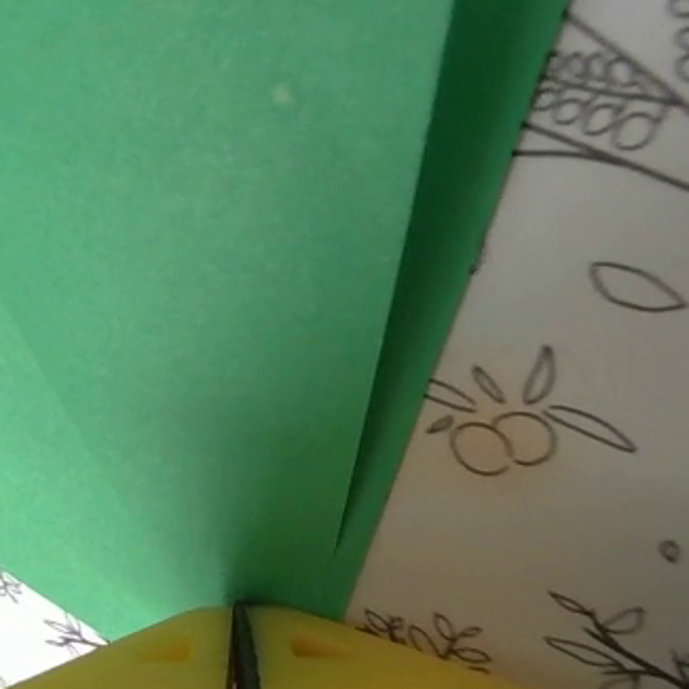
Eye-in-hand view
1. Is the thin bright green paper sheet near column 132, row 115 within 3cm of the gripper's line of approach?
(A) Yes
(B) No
B
